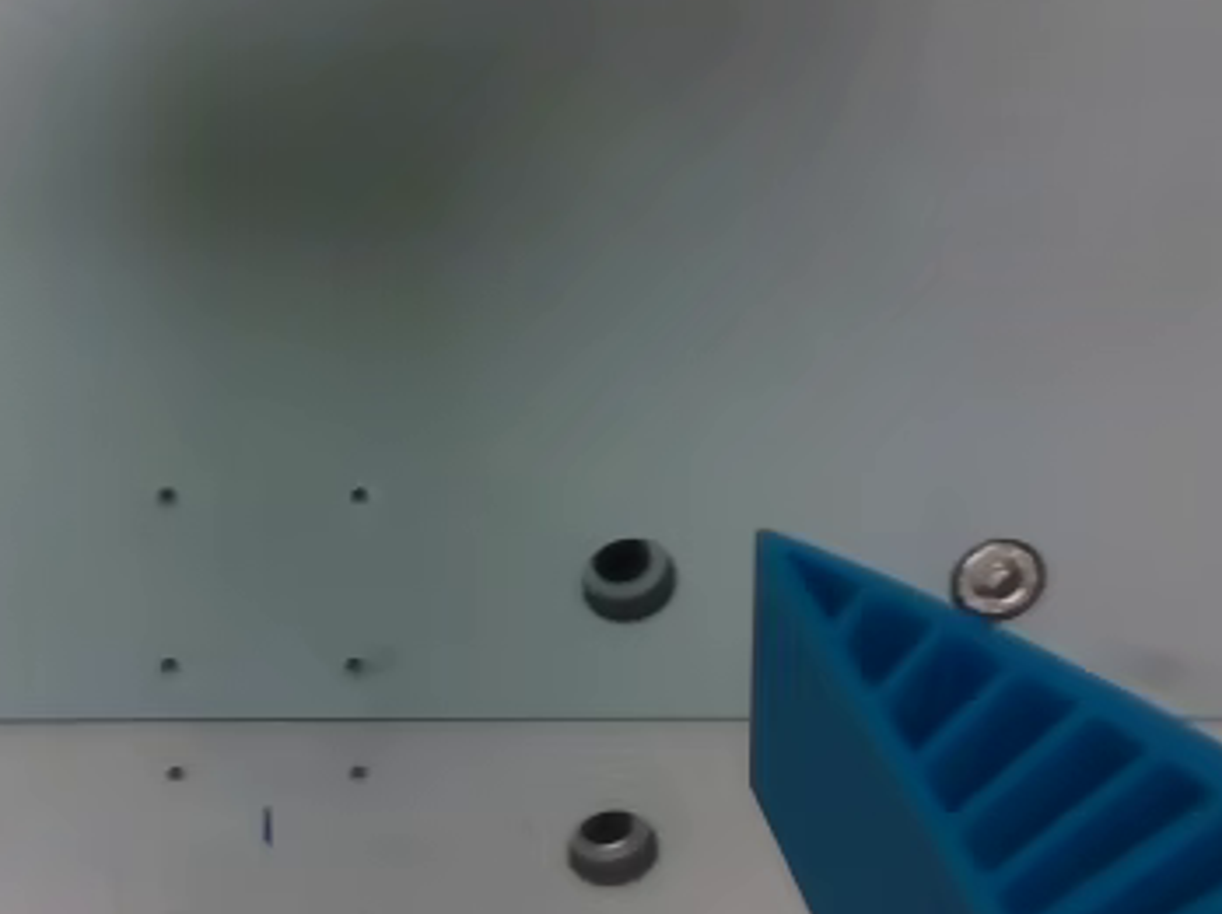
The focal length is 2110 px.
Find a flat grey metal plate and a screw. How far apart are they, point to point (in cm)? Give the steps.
Flat grey metal plate: at (337, 1), depth ≈ 36.8 cm
Screw: at (611, 845), depth ≈ 43.8 cm
Offset across the image ≈ 17.0 cm
Depth offset = 43.8 - 36.8 = 7.0 cm
Total distance = sqrt(offset across the image^2 + depth offset^2) = sqrt(17.0^2 + 7.0^2) = 18.4 cm
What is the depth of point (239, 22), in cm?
36.9
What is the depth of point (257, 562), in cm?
41.1
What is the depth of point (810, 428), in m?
0.401
